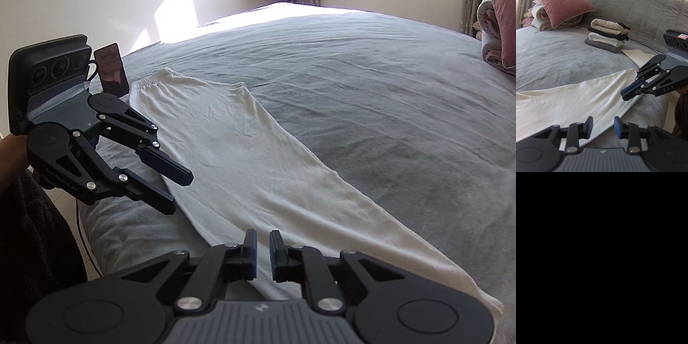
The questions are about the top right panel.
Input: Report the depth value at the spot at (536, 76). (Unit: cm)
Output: 27 centimetres
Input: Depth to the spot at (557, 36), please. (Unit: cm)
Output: 64 centimetres
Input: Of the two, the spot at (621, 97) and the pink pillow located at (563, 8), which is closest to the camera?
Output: the spot at (621, 97)
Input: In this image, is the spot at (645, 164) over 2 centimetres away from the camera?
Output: yes
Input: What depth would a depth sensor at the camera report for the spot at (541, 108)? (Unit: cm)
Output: 18 centimetres
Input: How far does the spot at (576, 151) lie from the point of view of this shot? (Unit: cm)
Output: 5 centimetres
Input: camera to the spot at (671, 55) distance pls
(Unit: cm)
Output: 21 centimetres
